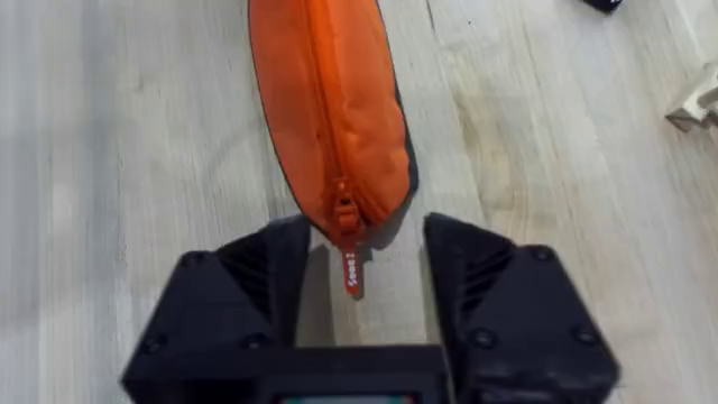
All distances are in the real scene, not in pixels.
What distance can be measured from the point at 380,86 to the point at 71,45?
0.232 m

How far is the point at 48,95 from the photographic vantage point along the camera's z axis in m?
0.280

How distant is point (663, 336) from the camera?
25.2cm

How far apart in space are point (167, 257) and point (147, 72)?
5.15 inches

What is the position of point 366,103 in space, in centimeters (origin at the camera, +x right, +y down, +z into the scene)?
(0.1, -4.7, 21.1)

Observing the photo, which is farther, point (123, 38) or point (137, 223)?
point (123, 38)

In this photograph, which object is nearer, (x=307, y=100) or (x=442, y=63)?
(x=307, y=100)

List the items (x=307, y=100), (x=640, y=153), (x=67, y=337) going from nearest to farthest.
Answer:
(x=307, y=100), (x=67, y=337), (x=640, y=153)

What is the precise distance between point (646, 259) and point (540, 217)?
72 millimetres

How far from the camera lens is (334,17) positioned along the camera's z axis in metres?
0.205

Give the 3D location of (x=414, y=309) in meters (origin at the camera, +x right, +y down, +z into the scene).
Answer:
(0.031, 0.070, 0.253)

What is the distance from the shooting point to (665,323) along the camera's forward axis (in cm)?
25.3

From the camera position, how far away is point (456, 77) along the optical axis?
0.288 meters

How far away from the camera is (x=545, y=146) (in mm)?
278

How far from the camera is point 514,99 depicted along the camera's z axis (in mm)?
286

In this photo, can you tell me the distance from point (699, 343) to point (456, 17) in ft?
0.871

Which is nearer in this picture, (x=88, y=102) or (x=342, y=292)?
(x=342, y=292)

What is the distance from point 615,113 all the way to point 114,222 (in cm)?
34.2

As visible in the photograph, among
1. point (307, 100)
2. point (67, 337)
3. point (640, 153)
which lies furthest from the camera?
point (640, 153)

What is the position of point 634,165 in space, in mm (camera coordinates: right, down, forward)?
(182, -21, 276)

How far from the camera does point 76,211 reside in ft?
0.861

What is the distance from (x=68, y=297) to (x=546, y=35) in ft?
1.194

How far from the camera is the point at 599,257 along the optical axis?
262 mm
